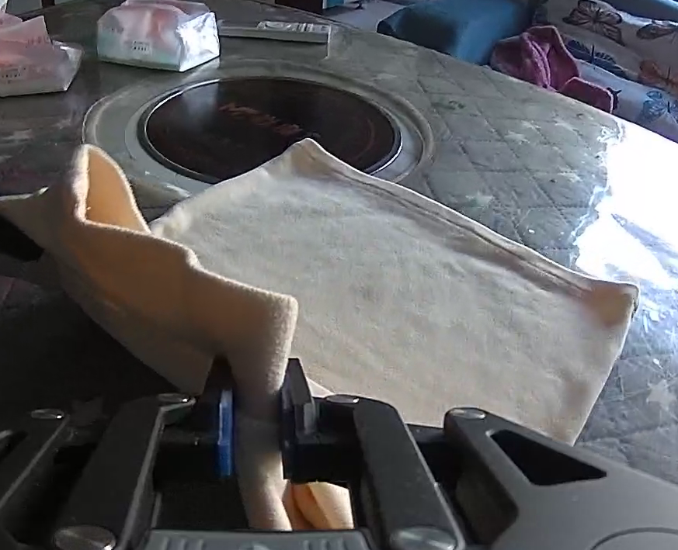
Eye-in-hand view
[request] How far into the scene is the round dark hotplate seen at column 270, row 127, counting from the camera, in mm? Leave out the unit.
[reply] 518
[request] Depth of the remote seen at column 274, row 30 from the viewer, in mm? Leave out the unit.
[reply] 712
[request] Find the distance between pixel column 485, row 155 and the camera. Use mm. Leave out the unit.
[reply] 512
